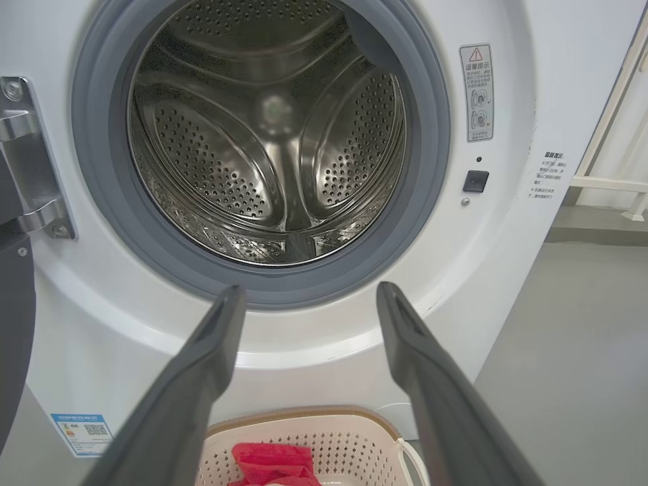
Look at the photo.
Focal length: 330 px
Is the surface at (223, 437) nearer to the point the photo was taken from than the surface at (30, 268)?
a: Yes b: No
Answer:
b
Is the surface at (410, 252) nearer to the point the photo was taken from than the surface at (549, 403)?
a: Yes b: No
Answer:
a
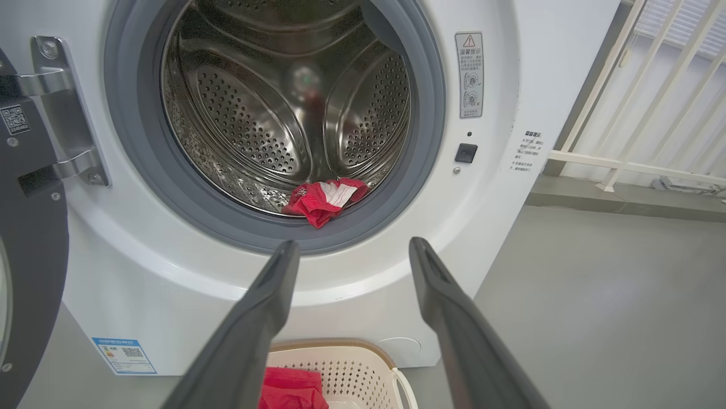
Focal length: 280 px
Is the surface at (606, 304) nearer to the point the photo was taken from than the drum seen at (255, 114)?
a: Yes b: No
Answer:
b
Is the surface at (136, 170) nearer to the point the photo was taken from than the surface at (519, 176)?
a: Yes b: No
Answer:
a
